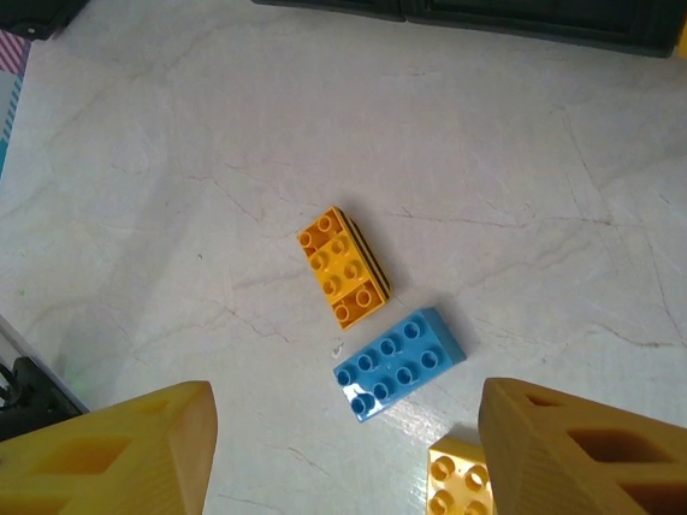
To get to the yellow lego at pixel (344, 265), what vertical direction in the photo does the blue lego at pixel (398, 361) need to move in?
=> Up
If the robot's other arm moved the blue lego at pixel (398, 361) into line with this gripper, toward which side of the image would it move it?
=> Left
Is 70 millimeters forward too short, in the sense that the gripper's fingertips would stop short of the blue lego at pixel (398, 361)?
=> Yep
